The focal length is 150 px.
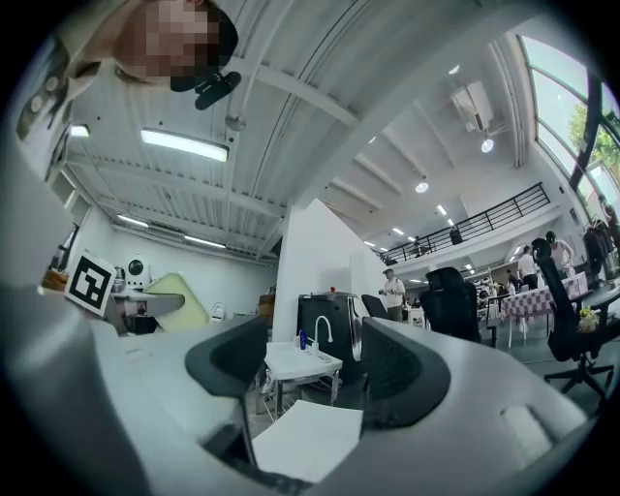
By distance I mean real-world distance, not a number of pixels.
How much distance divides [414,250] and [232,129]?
6692mm

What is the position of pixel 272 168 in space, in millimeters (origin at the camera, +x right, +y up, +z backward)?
(-545, 1045, -1805)

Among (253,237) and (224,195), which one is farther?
(253,237)

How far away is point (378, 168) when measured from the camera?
4.91 m

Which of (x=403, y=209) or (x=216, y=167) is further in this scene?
(x=403, y=209)

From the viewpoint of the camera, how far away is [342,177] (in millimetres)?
5509

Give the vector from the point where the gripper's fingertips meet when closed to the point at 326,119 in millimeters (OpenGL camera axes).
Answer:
(148, 1322, -1097)

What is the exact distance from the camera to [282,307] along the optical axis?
5.417ft

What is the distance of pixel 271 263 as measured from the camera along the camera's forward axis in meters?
4.93

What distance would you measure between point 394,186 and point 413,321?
16.892 ft

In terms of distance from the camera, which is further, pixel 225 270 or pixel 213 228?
pixel 225 270

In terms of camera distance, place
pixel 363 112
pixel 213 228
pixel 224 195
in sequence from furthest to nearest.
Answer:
pixel 213 228 > pixel 224 195 > pixel 363 112

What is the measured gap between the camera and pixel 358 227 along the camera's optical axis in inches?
301.95

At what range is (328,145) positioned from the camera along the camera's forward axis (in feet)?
4.57

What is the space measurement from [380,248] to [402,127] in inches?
227.09

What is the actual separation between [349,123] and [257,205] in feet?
6.12

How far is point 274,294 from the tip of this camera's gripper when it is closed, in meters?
2.76

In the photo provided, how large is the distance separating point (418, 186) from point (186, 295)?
603.1 cm

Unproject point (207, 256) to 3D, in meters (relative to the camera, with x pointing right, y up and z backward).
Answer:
(-3.457, -0.362, -4.191)

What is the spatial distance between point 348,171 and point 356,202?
169.8cm

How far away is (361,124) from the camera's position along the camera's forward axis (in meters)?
1.02

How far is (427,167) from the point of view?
170.35 inches

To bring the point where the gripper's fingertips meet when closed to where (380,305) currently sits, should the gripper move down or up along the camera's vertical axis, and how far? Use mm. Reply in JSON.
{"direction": "down", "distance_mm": 415}

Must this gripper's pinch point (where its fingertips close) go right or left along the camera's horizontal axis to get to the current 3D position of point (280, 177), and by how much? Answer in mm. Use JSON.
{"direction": "left", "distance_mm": 462}

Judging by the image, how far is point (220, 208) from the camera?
2.69m

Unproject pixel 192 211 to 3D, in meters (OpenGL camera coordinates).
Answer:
(-2.777, 0.773, -2.757)

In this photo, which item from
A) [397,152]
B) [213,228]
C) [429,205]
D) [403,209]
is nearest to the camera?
[213,228]
